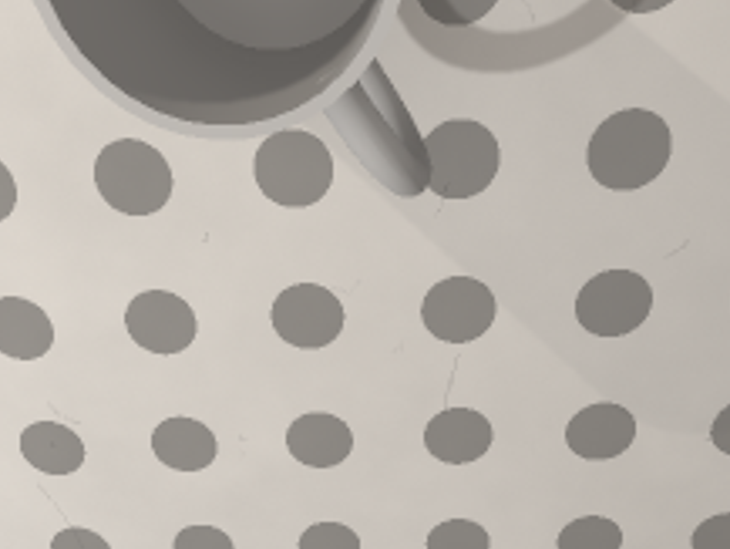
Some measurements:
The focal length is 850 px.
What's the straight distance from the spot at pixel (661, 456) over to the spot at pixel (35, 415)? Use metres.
0.240 metres
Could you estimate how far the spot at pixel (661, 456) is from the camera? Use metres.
0.322 metres
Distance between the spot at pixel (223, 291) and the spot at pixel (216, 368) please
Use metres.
0.032 metres
